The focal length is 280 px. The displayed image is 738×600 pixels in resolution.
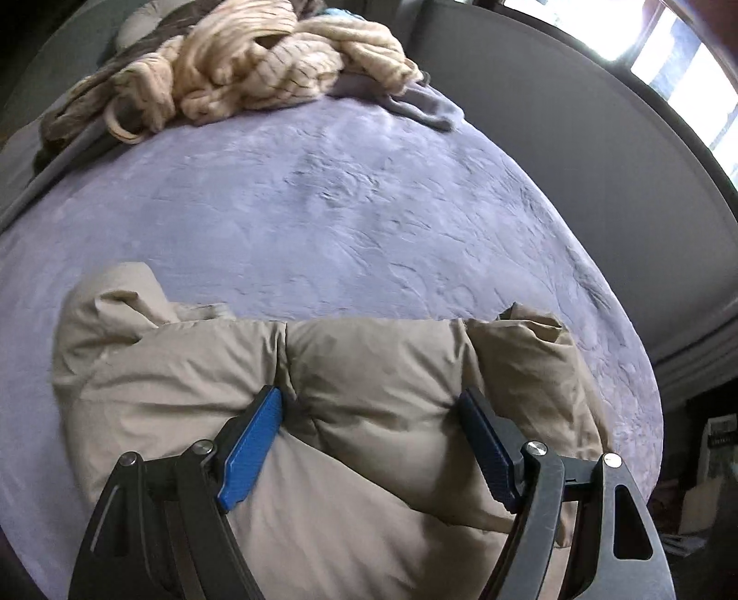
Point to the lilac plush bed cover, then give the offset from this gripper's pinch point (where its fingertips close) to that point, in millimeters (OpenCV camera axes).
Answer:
(369, 208), offset (-1, -142, 151)

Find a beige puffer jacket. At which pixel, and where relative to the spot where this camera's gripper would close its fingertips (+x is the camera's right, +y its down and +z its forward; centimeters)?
(378, 360), offset (0.4, -1.4, -0.8)

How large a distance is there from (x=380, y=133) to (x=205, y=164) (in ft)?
0.798

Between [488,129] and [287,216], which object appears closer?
[287,216]

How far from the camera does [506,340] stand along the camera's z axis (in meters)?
0.124

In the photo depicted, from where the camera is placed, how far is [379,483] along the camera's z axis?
10.4cm

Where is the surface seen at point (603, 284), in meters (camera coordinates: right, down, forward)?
(0.334, -0.040, 0.308)

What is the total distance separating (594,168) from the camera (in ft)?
1.894

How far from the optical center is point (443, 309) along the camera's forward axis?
24.6cm

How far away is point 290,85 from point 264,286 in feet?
1.107

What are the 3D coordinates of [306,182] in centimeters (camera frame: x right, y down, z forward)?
(-6.9, -14.1, 28.2)

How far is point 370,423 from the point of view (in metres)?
0.112

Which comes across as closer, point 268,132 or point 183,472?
point 183,472

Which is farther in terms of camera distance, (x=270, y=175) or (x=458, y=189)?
(x=458, y=189)

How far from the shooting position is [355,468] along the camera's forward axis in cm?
10.7

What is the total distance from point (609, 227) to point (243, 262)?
959 mm

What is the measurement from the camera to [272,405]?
10.9 centimetres

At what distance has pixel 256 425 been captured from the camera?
91 mm

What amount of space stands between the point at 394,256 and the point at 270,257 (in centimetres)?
11.1

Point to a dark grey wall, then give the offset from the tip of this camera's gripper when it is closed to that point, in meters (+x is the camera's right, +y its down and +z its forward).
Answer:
(577,139), offset (0.627, -0.559, 0.441)

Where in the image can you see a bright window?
[692,69]
